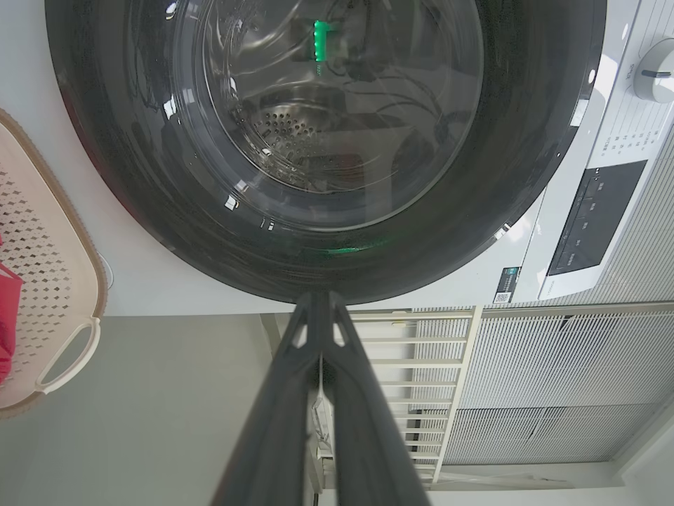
<question>What's the depth of pixel x=484, y=258 in this frame?
(1) 78.6 centimeters
(2) 14.9 centimeters
(3) 26.0 centimeters
(4) 45.2 centimeters</question>
<answer>4</answer>
<question>What's the depth of pixel x=578, y=111 in this frame?
(1) 30.6 centimeters
(2) 14.6 centimeters</question>
<answer>1</answer>
<question>What's the depth of pixel x=222, y=420 in this frame?
(1) 247.6 centimeters
(2) 114.5 centimeters</question>
<answer>2</answer>
